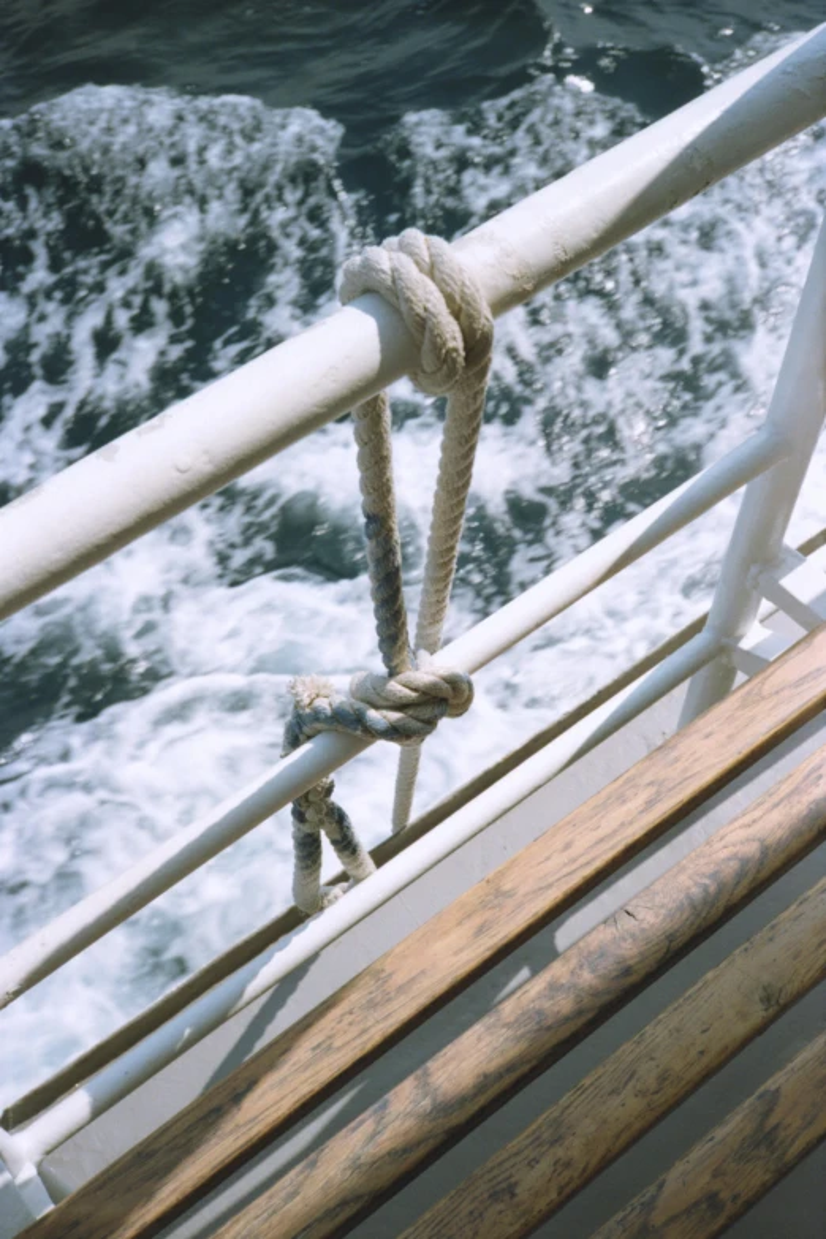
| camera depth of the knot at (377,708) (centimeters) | 151 |
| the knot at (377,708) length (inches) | 7 |
